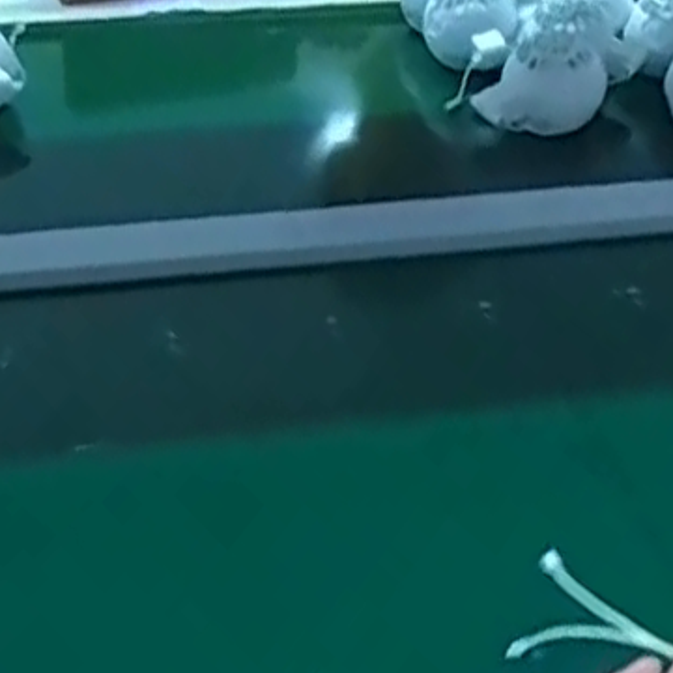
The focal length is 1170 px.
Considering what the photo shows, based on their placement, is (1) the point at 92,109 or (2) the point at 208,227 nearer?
(2) the point at 208,227

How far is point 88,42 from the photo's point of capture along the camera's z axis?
2.692 ft

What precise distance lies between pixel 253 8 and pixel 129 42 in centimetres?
9.3

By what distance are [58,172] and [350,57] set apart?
29.4 centimetres

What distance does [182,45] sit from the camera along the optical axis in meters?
0.882

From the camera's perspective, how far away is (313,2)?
34.16 inches

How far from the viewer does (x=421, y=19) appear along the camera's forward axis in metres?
0.810

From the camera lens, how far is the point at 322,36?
93.9cm

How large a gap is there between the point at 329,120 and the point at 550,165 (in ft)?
0.930

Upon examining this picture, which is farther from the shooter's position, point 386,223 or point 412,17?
point 412,17

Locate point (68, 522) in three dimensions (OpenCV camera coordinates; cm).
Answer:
(-16.2, 11.2, 70.2)

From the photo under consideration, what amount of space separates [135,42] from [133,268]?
31.0 centimetres

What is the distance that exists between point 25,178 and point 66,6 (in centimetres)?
14.0

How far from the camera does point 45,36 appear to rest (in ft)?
2.583

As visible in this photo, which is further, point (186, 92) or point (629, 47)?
point (186, 92)

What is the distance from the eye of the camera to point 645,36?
0.782 m

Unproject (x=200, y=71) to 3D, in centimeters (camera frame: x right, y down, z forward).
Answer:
(-10.7, -21.0, 92.3)

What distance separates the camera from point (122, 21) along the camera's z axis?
0.819 metres

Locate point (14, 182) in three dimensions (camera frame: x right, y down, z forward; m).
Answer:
(-0.211, -0.101, 0.759)

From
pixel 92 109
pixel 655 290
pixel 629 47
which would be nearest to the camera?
pixel 655 290

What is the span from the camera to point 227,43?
90.7cm

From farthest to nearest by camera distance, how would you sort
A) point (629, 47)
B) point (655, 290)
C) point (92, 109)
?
point (92, 109), point (629, 47), point (655, 290)

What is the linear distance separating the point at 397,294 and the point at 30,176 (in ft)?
1.010
